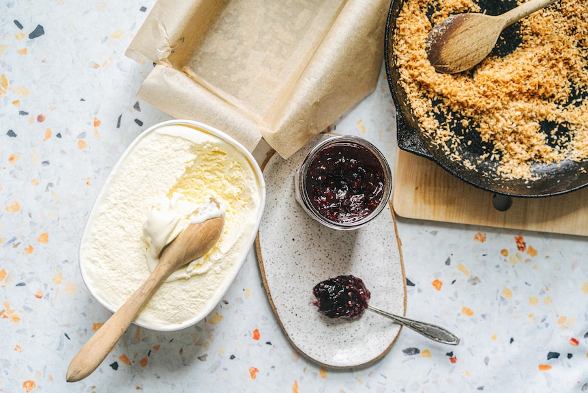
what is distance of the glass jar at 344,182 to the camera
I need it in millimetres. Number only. 643
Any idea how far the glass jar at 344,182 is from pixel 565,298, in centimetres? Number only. 25.5
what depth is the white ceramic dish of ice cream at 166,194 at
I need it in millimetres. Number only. 605
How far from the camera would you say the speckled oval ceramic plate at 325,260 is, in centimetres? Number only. 68.2
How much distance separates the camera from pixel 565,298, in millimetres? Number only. 704
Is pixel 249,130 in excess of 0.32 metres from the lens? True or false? true
